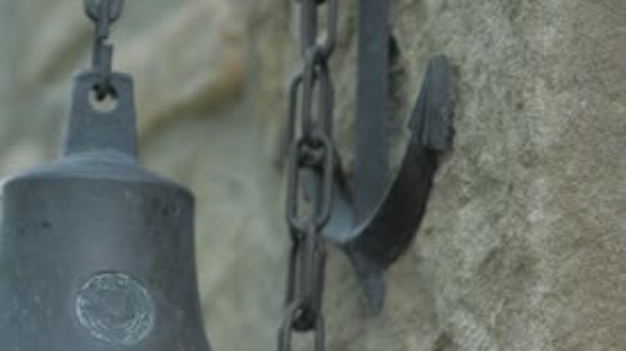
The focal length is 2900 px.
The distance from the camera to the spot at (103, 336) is 1.23 metres.
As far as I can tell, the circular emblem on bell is 1.25 metres from the camera.
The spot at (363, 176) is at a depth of 1.29 metres.
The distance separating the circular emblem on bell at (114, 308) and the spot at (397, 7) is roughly 0.18 metres.
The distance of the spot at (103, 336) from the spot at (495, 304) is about 0.17 metres.
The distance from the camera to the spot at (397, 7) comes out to 1.28 metres.
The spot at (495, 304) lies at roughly 1.18 metres from the camera.
